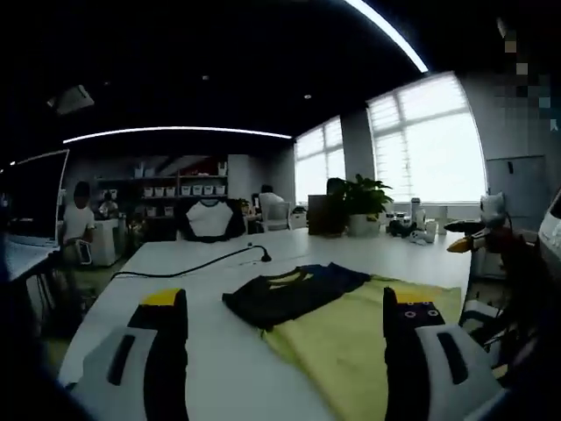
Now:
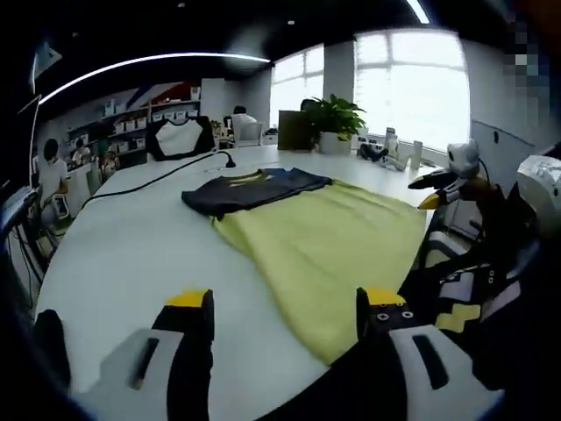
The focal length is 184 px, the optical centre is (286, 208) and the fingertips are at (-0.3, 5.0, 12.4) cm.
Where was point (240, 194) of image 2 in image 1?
[284, 300]
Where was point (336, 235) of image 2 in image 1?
[379, 340]
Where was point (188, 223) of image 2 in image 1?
[234, 333]
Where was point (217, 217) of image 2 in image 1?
[266, 330]
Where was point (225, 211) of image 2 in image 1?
[274, 323]
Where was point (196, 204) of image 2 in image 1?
[241, 312]
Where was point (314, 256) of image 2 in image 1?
[362, 366]
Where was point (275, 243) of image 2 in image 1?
[326, 357]
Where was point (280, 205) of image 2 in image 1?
[324, 311]
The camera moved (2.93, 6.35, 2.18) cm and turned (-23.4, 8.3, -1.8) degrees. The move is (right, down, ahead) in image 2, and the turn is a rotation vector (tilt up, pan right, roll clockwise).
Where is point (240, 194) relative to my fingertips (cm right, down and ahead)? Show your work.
In image 1: (284, 300)
Lens distortion: too large to triangulate
Depth ≈ 35.2 cm
Right of the camera ≈ -9.0 cm
Down from the camera ≈ -2.8 cm
Offset = (right, down, depth) - fingertips = (-9.0, -2.8, 35.2) - (-0.3, 5.0, 12.4) = (-8.7, -7.8, 22.8) cm
Would the fingertips close on that exact spot? no
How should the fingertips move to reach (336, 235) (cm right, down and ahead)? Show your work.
In image 1: (379, 340)
Lens distortion: too large to triangulate
Depth ≈ 24.3 cm
Right of the camera ≈ 6.7 cm
Down from the camera ≈ 3.7 cm
Offset = (right, down, depth) - fingertips = (6.7, 3.7, 24.3) - (-0.3, 5.0, 12.4) = (7.0, -1.3, 11.9) cm
Would the fingertips close on that exact spot? no
